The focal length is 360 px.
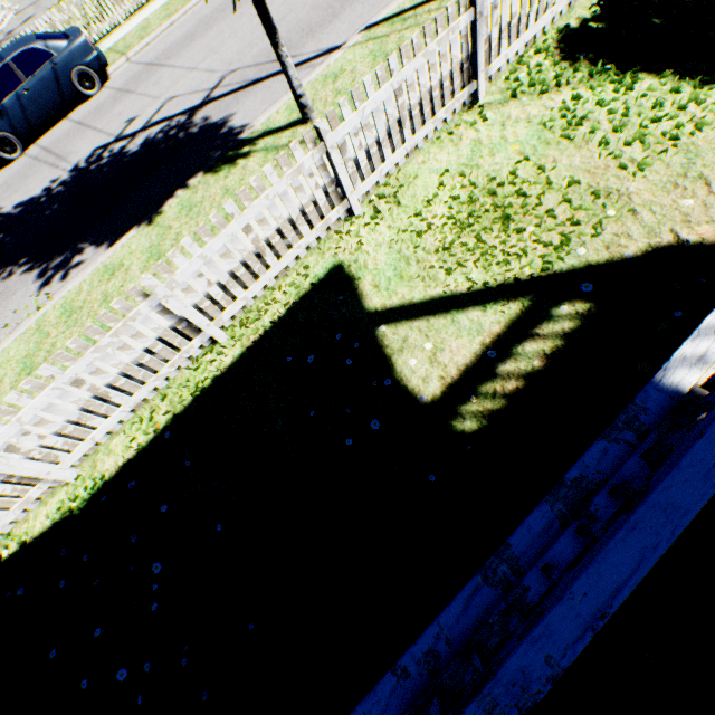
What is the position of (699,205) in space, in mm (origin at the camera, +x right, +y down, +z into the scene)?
(3358, -1495, 3506)

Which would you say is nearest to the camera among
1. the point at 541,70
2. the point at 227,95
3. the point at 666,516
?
the point at 666,516

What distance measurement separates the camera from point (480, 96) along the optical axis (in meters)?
5.13

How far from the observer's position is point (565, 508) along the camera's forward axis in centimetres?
191

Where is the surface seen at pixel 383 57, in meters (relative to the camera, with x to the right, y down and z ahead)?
(0.47, -5.36, 6.39)

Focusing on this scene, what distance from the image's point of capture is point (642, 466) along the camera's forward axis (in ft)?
6.07

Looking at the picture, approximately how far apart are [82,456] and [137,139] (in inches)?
308

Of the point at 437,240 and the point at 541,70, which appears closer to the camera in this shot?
the point at 437,240

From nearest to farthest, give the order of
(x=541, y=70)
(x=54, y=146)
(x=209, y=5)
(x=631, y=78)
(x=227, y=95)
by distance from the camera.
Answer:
(x=631, y=78) < (x=541, y=70) < (x=227, y=95) < (x=54, y=146) < (x=209, y=5)

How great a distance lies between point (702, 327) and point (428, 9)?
779 cm

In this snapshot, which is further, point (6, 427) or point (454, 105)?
point (454, 105)

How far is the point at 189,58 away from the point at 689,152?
11.8 meters

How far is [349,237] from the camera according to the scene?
485 cm

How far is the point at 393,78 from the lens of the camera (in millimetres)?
4168

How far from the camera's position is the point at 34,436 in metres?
3.92

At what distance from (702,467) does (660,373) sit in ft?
4.19

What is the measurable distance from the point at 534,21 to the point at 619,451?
6748mm

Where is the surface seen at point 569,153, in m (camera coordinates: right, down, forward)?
(2.54, -2.44, 4.29)

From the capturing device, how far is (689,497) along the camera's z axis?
3.31 ft

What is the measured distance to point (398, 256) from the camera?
175 inches

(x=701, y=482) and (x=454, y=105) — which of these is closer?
(x=701, y=482)

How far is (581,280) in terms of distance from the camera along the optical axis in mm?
3553

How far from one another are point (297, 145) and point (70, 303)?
501 centimetres
